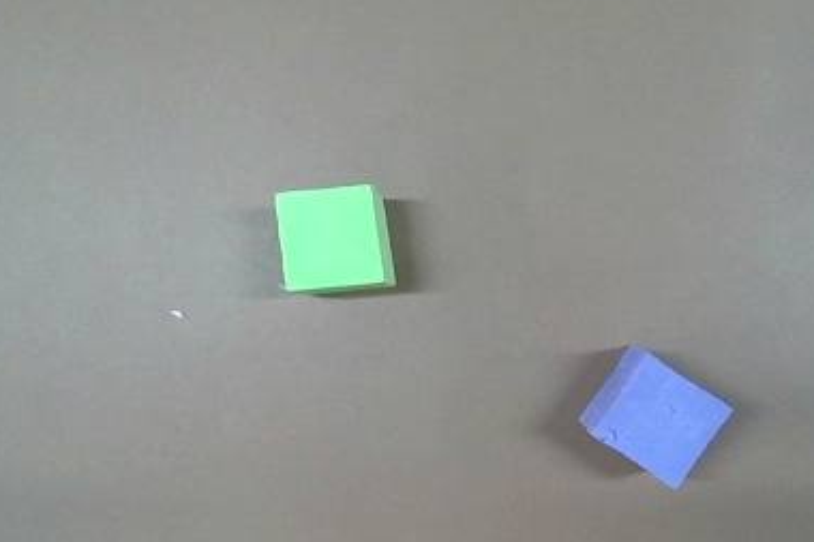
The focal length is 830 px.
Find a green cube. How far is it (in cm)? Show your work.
Location: (335, 234)
Edges: (282, 245), (386, 233)
Apparent size = √((386 − 282)² + (245 − 233)²) = 105 px
True size ≈ 6.3 cm
Depth = focal length × true size ÷ apparent size = 830 × 6.3 ÷ 105 = 49.8 cm
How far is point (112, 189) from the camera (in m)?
0.56
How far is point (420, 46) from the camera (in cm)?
53.8
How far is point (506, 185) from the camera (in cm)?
54.3
